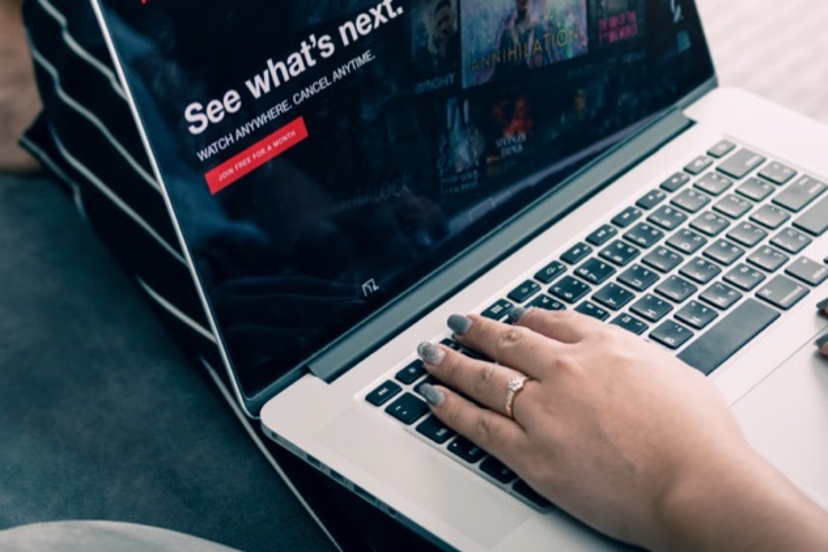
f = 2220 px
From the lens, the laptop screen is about 104.9 centimetres away.
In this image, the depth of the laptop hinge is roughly 108.2 centimetres.
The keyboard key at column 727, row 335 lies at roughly 100.2 centimetres from the camera.
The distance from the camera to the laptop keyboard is 103.8 centimetres.
